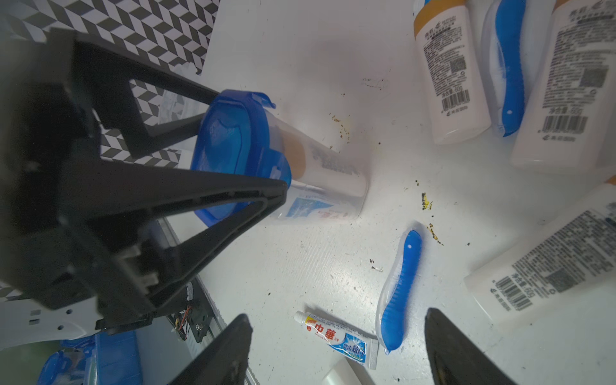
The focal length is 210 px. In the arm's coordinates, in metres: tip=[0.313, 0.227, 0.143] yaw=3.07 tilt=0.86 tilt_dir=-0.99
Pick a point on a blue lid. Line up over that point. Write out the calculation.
Blue lid: pixel (232, 147)
Going straight down, the gripper lands at: (403, 285)
Error right in the picture ≈ -0.060 m
Error up in the picture ≈ 0.087 m
Picture right, in the arm's axes = (cos(yaw), sin(yaw)) = (cos(3.07), sin(3.07)) = (-0.997, 0.072)
Picture up, in the arm's axes = (-sin(yaw), cos(yaw)) = (-0.072, -0.997)
Move = error right * picture right + error up * picture up = -0.060 * (-0.997, 0.072) + 0.087 * (-0.072, -0.997) = (0.054, -0.091) m
Goal = tip + move = (0.313, 0.227) + (0.054, -0.091) = (0.367, 0.136) m
Distance to move = sqrt(0.054^2 + (-0.091)^2) = 0.106 m
Lined up already (within 0.02 m)? 0.106 >= 0.02, so no
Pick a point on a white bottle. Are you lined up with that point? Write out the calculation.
White bottle: pixel (443, 36)
Going straight down, the gripper lands at: (403, 285)
Error right in the picture ≈ 0.049 m
Error up in the picture ≈ 0.194 m
Picture right, in the arm's axes = (cos(yaw), sin(yaw)) = (cos(3.07), sin(3.07)) = (-0.997, 0.072)
Picture up, in the arm's axes = (-sin(yaw), cos(yaw)) = (-0.072, -0.997)
Move = error right * picture right + error up * picture up = 0.049 * (-0.997, 0.072) + 0.194 * (-0.072, -0.997) = (-0.063, -0.190) m
Goal = tip + move = (0.313, 0.227) + (-0.063, -0.190) = (0.250, 0.037) m
Distance to move = sqrt((-0.063)^2 + (-0.190)^2) = 0.200 m
Lined up (within 0.02 m)? 0.200 >= 0.02, so no
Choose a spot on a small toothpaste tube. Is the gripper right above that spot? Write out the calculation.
Small toothpaste tube: pixel (358, 346)
Going straight down, the gripper lands at: (403, 285)
Error right in the picture ≈ -0.052 m
Error up in the picture ≈ -0.062 m
Picture right, in the arm's axes = (cos(yaw), sin(yaw)) = (cos(3.07), sin(3.07)) = (-0.997, 0.072)
Picture up, in the arm's axes = (-sin(yaw), cos(yaw)) = (-0.072, -0.997)
Move = error right * picture right + error up * picture up = -0.052 * (-0.997, 0.072) + (-0.062) * (-0.072, -0.997) = (0.056, 0.058) m
Goal = tip + move = (0.313, 0.227) + (0.056, 0.058) = (0.369, 0.285) m
Distance to move = sqrt(0.056^2 + 0.058^2) = 0.081 m
Lined up (within 0.02 m)? 0.081 >= 0.02, so no
